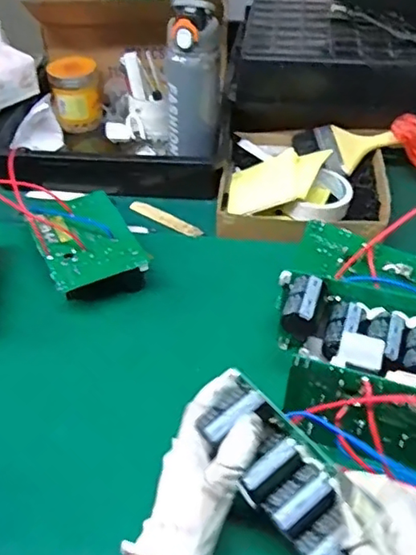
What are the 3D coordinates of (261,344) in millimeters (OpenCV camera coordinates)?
(58, 73, 627)

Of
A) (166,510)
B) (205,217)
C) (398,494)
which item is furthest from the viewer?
(205,217)

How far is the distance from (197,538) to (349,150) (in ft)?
2.108

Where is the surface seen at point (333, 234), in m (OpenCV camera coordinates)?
(0.131, -0.045, 0.609)

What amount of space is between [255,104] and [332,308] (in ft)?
1.522

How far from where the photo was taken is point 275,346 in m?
0.622

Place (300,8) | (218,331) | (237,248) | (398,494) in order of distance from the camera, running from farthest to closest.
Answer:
(300,8)
(237,248)
(218,331)
(398,494)

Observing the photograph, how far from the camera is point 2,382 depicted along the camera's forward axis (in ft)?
1.974

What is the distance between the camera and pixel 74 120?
1.005m

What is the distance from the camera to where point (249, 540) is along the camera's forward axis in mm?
469

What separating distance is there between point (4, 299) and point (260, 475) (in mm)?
400

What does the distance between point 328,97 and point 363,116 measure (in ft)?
0.196

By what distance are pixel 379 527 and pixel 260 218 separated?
44.6 centimetres

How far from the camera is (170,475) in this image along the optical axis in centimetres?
45.4

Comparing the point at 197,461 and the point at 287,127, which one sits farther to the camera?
the point at 287,127

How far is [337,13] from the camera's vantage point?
968 millimetres

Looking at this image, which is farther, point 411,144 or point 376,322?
point 411,144

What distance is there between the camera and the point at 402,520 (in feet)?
1.233

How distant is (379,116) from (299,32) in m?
0.205

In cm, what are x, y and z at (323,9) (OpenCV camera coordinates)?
(19.2, -45.1, 98.3)

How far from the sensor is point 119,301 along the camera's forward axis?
701mm

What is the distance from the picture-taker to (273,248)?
27.96 inches

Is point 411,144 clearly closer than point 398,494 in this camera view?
No
